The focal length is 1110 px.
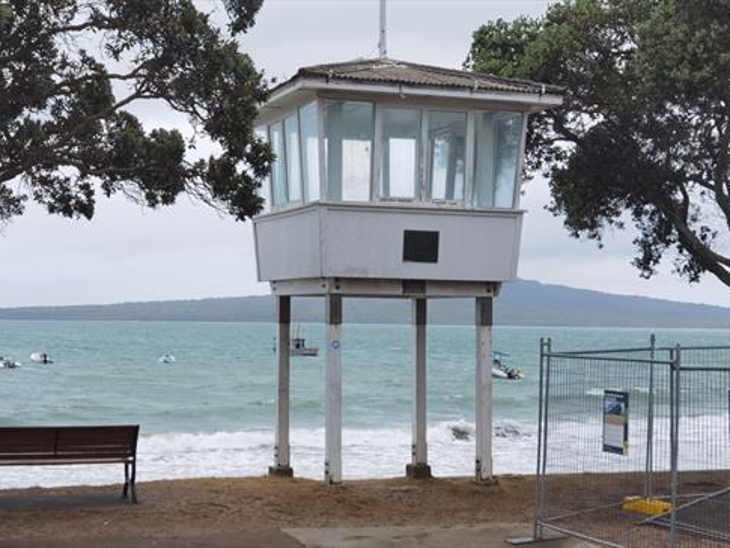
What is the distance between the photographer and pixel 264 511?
1350 centimetres

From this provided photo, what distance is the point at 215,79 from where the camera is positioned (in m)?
12.7

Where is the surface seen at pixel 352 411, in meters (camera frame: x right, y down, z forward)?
(-0.56, 6.26, 50.82)

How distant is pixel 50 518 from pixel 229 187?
4.42 m

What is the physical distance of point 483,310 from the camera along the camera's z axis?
17.2 metres

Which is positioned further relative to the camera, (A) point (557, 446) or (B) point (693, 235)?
(B) point (693, 235)

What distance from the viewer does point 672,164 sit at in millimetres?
20022

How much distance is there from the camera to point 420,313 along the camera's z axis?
728 inches

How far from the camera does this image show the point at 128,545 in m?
11.2

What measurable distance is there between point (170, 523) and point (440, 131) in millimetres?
7210

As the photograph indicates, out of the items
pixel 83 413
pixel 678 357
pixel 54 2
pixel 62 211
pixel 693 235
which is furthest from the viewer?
pixel 83 413

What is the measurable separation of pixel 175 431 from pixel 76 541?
103 feet

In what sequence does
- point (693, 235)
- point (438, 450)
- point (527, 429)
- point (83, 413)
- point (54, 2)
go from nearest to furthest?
point (54, 2) < point (693, 235) < point (438, 450) < point (527, 429) < point (83, 413)

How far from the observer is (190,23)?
1246 cm

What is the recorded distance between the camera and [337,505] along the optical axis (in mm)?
14240

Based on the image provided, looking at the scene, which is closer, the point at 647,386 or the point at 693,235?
the point at 647,386

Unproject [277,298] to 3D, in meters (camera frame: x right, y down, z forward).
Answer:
(-1.43, 0.41, 18.23)

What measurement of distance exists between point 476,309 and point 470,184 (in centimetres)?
197

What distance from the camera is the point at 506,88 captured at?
54.4 ft

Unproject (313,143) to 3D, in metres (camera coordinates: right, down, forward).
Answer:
(-0.73, -1.86, 15.96)

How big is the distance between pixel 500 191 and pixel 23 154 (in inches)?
288

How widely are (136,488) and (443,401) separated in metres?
46.4

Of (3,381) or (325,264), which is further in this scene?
(3,381)
